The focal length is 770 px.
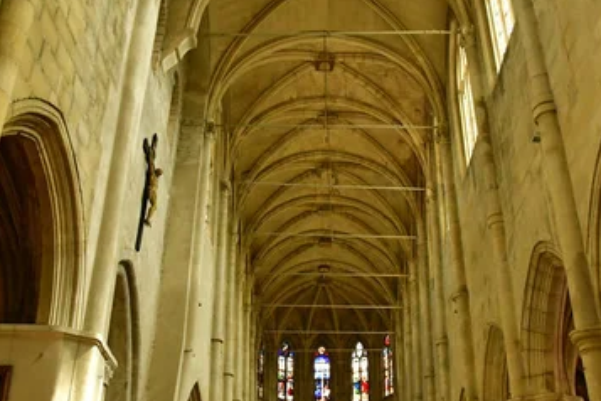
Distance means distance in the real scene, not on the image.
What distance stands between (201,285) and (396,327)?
1678 centimetres

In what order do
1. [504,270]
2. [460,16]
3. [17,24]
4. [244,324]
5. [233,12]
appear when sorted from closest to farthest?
1. [17,24]
2. [504,270]
3. [460,16]
4. [233,12]
5. [244,324]

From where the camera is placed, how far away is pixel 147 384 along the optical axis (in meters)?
15.0

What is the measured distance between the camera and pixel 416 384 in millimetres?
25679

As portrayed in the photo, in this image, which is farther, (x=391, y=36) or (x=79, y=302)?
(x=391, y=36)

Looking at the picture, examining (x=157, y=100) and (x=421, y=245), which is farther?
(x=421, y=245)

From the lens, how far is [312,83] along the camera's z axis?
2272 centimetres

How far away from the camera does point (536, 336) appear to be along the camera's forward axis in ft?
40.1

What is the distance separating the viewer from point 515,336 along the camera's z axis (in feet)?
40.7

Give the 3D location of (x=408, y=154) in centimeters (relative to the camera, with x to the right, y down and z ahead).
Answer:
(346, -148, 2473)

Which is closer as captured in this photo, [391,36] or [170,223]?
[170,223]

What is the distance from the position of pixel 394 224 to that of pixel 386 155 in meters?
3.74

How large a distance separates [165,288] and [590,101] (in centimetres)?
970

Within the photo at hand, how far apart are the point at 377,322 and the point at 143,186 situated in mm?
26208

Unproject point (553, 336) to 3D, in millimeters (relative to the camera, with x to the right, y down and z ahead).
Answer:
(4022, 2157, 12248)

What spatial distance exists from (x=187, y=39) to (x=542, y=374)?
9.02 metres

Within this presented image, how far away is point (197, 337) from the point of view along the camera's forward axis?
17.4m

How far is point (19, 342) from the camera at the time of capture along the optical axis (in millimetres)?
7764

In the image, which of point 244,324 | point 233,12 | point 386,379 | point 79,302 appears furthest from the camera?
point 386,379

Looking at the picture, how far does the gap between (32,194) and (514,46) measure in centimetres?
801

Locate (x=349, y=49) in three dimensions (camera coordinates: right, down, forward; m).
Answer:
(1.34, -4.14, 21.22)

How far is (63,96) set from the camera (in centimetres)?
807

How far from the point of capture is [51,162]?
8099 millimetres
